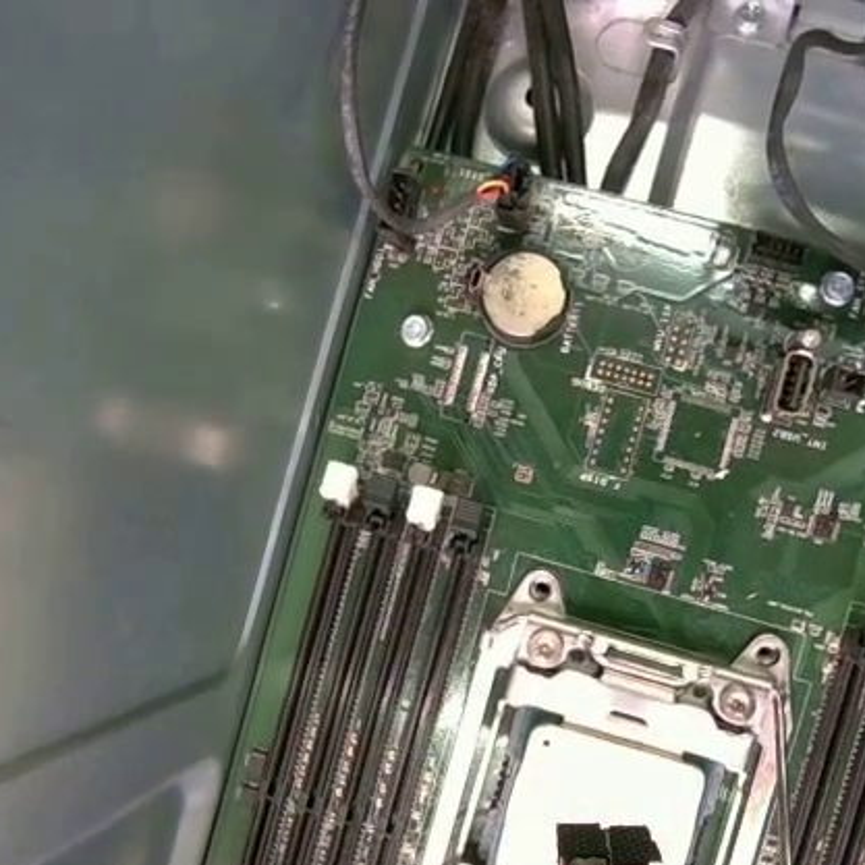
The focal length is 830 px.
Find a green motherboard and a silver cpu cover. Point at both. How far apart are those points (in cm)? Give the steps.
Green motherboard: pixel (743, 444), depth ≈ 19.4 cm
Silver cpu cover: pixel (592, 724), depth ≈ 19.1 cm
Offset across the image ≈ 7.5 cm
Depth offset = 19.4 - 19.1 = 0.3 cm
Total distance = sqrt(offset across the image^2 + depth offset^2) = sqrt(7.5^2 + 0.3^2) = 7.5 cm
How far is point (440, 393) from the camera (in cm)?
20.0
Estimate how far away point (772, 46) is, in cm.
20.6
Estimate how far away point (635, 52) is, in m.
0.21
